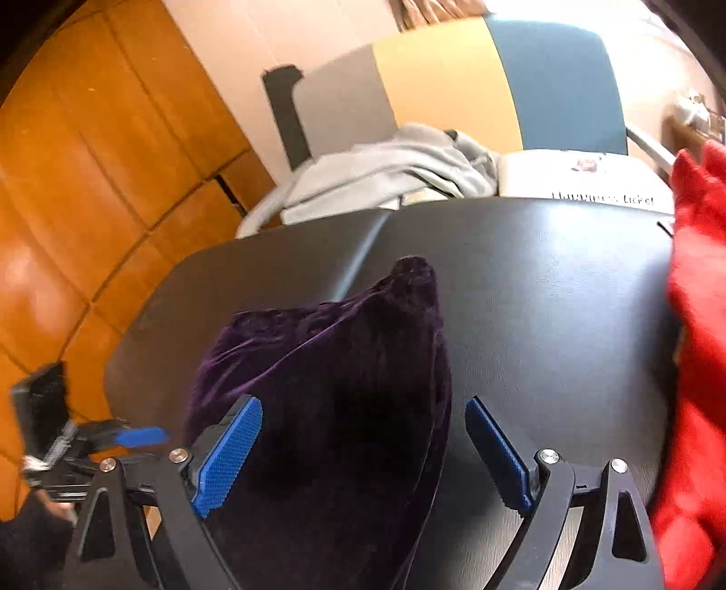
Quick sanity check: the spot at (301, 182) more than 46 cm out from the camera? Yes.
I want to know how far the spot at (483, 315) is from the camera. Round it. 24 cm.
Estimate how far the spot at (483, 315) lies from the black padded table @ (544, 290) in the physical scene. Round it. 7 cm.
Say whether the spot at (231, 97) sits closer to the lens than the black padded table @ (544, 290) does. No.
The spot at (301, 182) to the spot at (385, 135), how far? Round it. 35 cm.
